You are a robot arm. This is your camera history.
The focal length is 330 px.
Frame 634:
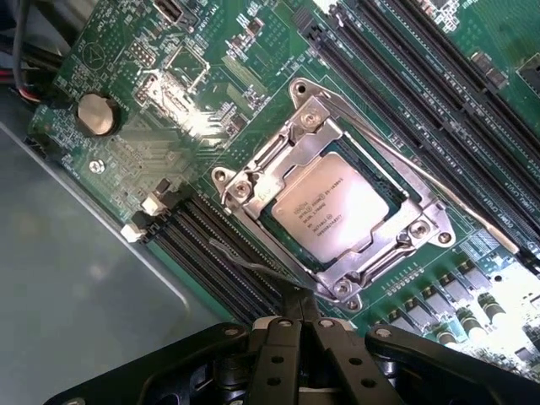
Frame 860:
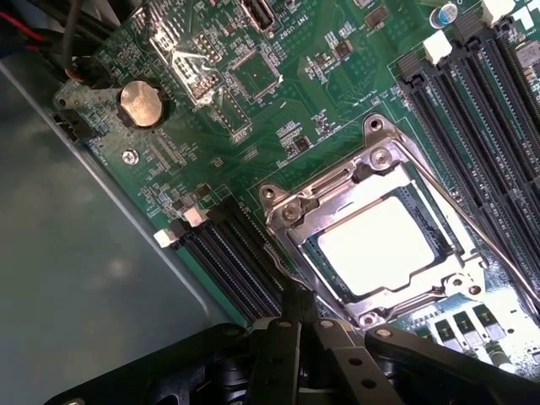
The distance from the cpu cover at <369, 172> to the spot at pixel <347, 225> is 2.5 centimeters.
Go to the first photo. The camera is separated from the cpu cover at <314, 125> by 14.3 centimeters.
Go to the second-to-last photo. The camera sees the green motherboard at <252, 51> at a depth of 14.5 centimeters.
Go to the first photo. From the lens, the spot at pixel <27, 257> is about 19.5 centimeters away.
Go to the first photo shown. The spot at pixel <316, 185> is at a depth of 14.9 centimeters.
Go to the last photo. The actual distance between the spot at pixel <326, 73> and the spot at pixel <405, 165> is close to 5.0 centimeters.
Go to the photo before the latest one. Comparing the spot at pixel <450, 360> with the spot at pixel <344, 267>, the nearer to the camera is the spot at pixel <450, 360>.
